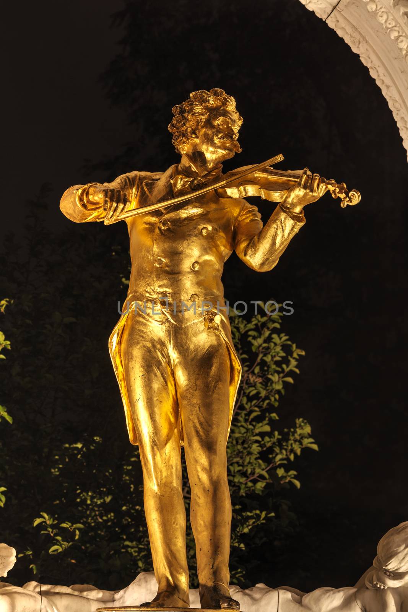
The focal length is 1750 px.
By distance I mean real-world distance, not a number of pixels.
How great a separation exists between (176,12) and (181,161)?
3479 mm

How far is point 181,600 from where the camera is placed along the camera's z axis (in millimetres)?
5223

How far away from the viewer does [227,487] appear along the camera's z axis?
5.52 m

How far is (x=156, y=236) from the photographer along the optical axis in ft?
19.0

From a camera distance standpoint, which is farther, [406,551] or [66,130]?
[66,130]

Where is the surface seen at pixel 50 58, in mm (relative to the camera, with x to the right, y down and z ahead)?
(-812, -1309, 9266)

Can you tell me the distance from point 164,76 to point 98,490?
2258mm

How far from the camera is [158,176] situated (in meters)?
6.21

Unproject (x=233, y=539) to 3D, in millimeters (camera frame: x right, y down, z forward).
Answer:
(151, 1180, 8836)

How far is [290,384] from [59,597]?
3094 mm

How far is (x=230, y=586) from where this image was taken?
22.1ft

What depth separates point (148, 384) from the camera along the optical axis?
18.1 feet

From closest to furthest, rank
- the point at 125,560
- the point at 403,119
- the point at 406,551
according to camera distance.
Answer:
1. the point at 406,551
2. the point at 403,119
3. the point at 125,560

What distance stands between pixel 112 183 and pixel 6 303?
283cm

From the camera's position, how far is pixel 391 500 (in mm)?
8867

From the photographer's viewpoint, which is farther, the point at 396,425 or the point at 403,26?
the point at 396,425

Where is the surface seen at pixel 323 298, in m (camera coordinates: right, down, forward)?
(0.63, -0.04, 9.30)

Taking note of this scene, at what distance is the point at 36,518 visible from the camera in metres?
8.65

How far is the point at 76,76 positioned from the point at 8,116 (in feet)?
1.50

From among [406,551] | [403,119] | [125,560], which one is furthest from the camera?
[125,560]

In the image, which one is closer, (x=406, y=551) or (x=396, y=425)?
(x=406, y=551)

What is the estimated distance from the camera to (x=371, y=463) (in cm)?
891

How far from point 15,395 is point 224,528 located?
12.1ft
